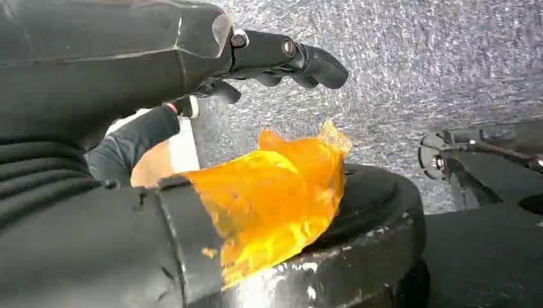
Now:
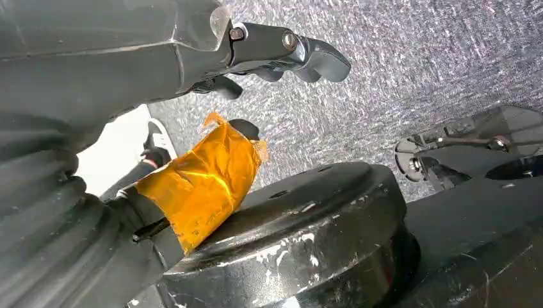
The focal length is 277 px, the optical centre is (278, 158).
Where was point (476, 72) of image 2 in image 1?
[536, 75]
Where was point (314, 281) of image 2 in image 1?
out of view
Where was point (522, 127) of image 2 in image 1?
out of view
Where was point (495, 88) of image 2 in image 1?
out of view
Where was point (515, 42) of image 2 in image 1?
out of view
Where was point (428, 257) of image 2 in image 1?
on the gripper
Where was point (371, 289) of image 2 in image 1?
out of view
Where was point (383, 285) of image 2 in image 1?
out of view
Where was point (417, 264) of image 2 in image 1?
on the gripper
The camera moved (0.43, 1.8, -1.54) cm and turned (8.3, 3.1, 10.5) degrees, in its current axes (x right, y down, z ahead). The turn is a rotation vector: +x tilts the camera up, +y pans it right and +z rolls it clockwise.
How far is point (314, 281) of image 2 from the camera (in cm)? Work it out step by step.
Same point in image 1: out of view, so can't triangulate
Depth ≈ 8.0 cm
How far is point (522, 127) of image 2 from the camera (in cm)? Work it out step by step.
Same point in image 1: out of view, so can't triangulate
Depth ≈ 44.5 cm
